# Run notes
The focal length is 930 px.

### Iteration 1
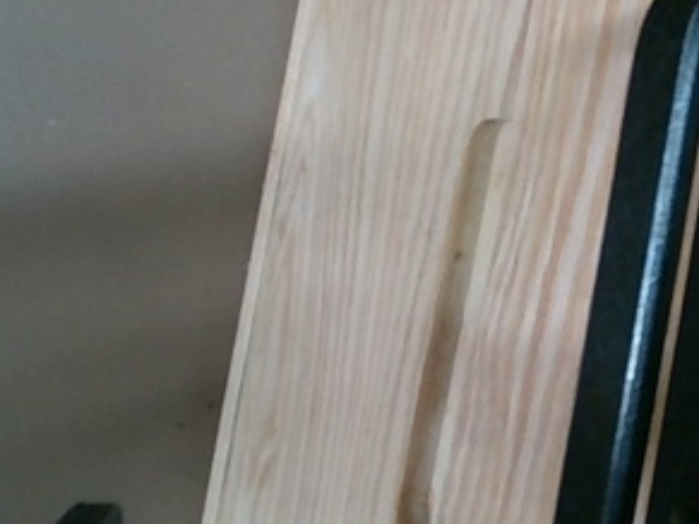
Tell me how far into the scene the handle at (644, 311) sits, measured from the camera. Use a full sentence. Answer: The scene depth at the handle at (644, 311) is 14.6cm.
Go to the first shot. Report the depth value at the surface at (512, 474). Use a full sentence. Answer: The distance from the camera to the surface at (512, 474) is 23.6cm.

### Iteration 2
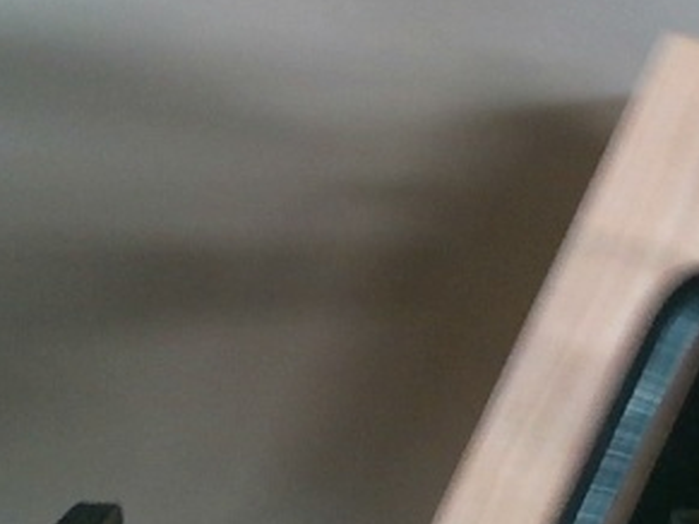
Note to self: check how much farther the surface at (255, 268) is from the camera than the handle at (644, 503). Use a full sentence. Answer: Along the depth axis, the surface at (255, 268) lies beyond the handle at (644, 503) by 25.2cm.
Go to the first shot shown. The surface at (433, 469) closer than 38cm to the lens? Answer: Yes.
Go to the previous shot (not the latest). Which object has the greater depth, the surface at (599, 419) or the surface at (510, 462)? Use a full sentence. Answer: Comparing the surface at (599, 419) with the surface at (510, 462), the object at greater depth is the surface at (510, 462).
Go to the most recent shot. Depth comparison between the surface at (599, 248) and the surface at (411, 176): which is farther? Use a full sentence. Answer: Out of the surface at (599, 248) and the surface at (411, 176), the one further from the camera is the surface at (411, 176).
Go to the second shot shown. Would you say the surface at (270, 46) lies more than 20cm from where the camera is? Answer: Yes.
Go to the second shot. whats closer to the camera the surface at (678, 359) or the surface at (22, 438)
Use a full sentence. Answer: Comparing how far the surface at (678, 359) and the surface at (22, 438) are from the camera, the nearer is the surface at (678, 359).
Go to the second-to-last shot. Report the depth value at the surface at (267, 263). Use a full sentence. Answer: The distance between the lens and the surface at (267, 263) is 39.9cm.
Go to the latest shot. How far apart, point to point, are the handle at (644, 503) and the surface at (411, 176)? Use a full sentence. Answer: The direct distance between the handle at (644, 503) and the surface at (411, 176) works out to 29.1cm.
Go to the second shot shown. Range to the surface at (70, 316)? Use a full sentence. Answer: Looking through the camera, the surface at (70, 316) is about 43.4cm away.
